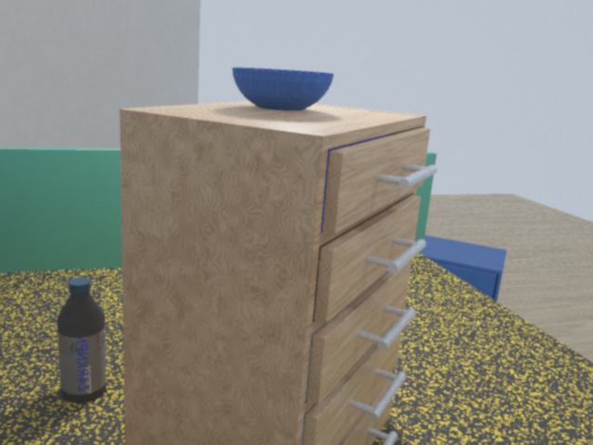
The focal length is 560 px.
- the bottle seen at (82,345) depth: 31 inches
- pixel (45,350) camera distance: 37 inches
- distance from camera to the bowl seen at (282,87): 24 inches
